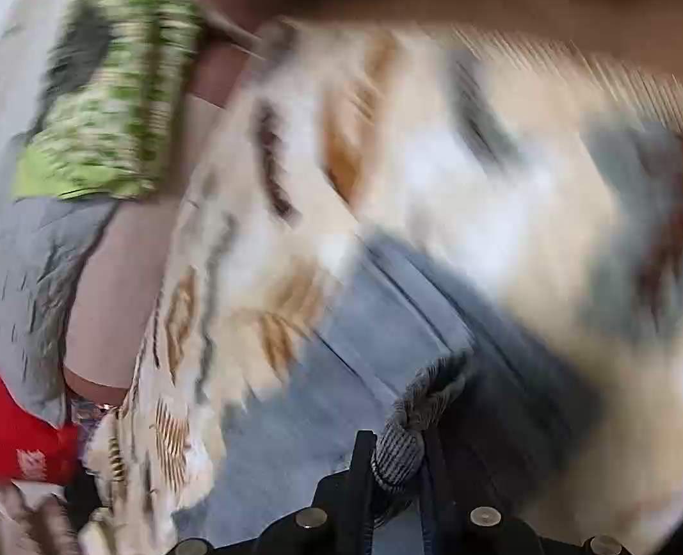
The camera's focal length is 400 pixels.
The distance from the camera to the spot at pixel <80, 133> is 470 mm.
How much farther the spot at pixel <532, 441> is than the spot at pixel <669, 253> from the camera: 27 mm.
The image puts the pants near <326, 425> at a depth of 228 mm.
The estimated depth of the spot at pixel <79, 146> from the camera is 481 mm.
From the viewpoint of this photo, the spot at pixel <614, 352> is 124 mm away.
From the camera's viewpoint, the farther of the spot at pixel <632, 153> and the spot at pixel <230, 47> is the spot at pixel <230, 47>.
The real-world distance between the spot at pixel <532, 441> and the pants near <326, 425> is approximately 127 mm.
